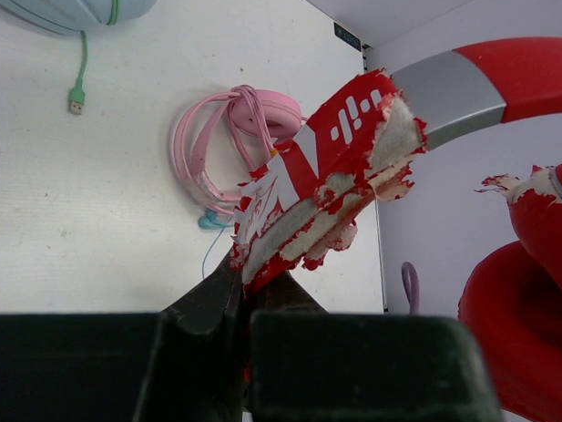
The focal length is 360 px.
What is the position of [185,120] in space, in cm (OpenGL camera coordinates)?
(-12.9, 12.2, -47.9)

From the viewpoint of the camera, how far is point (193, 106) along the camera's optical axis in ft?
1.599

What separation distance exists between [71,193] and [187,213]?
0.146 meters

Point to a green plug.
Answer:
(76,100)

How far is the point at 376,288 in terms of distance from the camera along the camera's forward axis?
2.638ft

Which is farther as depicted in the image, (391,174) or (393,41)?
(393,41)

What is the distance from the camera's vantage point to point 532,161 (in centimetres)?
69.0

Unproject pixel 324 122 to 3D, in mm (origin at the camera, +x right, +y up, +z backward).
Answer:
(10, 21, -84)

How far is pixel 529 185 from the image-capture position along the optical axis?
126mm

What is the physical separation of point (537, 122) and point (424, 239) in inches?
12.33

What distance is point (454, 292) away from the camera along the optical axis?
2.536 ft

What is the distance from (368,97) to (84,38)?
0.458 meters

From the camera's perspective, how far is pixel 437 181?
2.658ft

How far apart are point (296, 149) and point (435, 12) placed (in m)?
0.917

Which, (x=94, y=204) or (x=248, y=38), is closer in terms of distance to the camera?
(x=94, y=204)

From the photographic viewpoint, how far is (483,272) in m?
0.159

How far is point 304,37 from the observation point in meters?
0.724

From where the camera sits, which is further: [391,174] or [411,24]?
[411,24]
